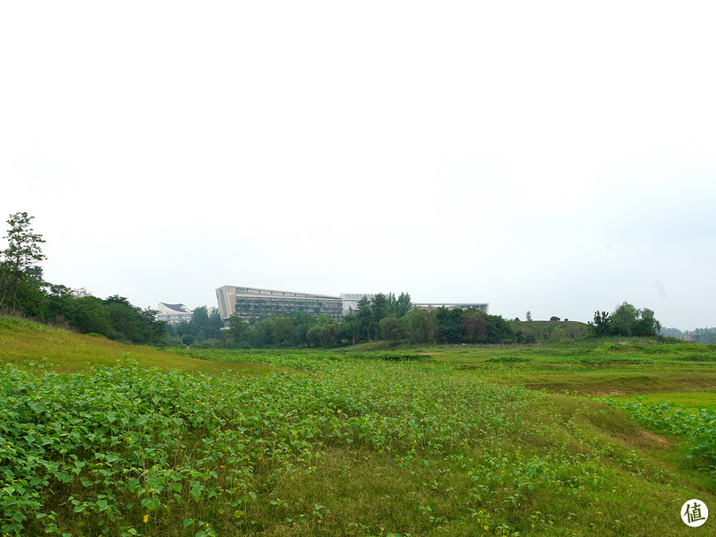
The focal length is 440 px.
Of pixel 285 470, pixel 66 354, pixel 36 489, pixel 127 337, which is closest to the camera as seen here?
pixel 36 489

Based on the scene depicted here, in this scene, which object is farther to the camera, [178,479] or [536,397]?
[536,397]

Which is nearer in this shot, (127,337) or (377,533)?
(377,533)

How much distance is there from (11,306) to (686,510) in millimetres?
40121

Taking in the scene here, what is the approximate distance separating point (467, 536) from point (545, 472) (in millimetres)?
2076

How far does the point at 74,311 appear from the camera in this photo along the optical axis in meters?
45.5

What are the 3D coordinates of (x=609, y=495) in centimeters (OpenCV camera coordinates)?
(359, 325, 630)

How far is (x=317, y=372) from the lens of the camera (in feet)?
51.6

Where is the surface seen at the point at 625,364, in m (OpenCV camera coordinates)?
(21.25, 7.72, 35.12)

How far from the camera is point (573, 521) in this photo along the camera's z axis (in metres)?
5.63

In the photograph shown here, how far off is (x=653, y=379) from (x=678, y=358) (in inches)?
837

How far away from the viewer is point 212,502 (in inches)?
196

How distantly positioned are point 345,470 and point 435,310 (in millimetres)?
72666

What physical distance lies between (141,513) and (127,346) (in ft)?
87.1

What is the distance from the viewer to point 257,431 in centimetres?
662

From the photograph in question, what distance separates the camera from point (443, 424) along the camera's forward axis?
27.9 ft

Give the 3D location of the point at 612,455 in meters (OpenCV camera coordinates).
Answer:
(4.97, 3.65, 8.61)

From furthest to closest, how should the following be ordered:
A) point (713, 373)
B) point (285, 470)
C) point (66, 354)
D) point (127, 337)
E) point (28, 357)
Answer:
point (127, 337), point (713, 373), point (66, 354), point (28, 357), point (285, 470)

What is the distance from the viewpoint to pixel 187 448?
6.02 m

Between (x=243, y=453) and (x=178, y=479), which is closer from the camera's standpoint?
(x=178, y=479)

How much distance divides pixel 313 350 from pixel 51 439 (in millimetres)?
71706

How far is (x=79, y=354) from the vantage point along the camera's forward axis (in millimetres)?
15623

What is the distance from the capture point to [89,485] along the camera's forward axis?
448cm
